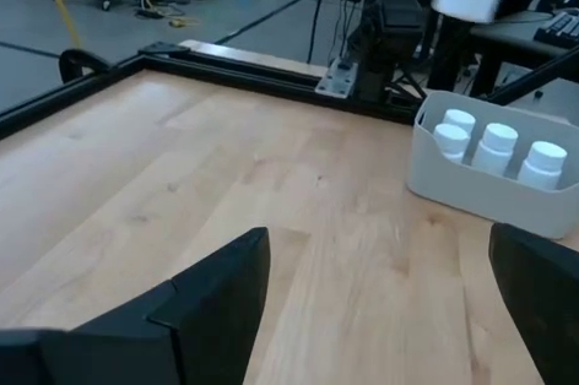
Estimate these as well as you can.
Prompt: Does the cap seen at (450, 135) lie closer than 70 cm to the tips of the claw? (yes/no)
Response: yes

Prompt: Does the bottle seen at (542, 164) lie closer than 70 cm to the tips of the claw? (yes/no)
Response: yes

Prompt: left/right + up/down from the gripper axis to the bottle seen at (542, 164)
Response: right 20.1 cm, down 8.3 cm

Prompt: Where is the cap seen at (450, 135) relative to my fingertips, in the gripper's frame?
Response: right 10.4 cm, down 5.4 cm, forward 30.7 cm

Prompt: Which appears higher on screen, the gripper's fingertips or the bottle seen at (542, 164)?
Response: the bottle seen at (542, 164)

